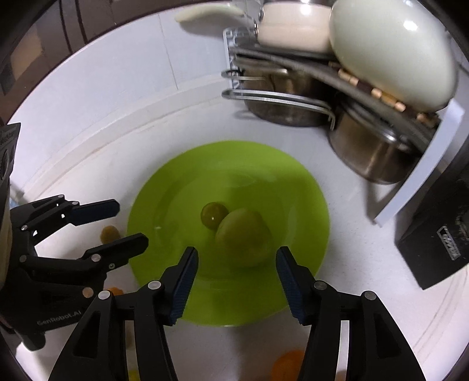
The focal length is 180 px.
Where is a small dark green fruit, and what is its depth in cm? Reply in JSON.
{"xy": [213, 214], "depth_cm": 17.9}
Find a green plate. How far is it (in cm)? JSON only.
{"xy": [293, 188], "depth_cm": 19.6}
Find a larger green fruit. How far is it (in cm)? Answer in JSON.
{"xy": [242, 236], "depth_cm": 13.8}
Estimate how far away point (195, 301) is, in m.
0.138
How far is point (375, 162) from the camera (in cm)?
18.3
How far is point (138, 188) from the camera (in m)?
0.240
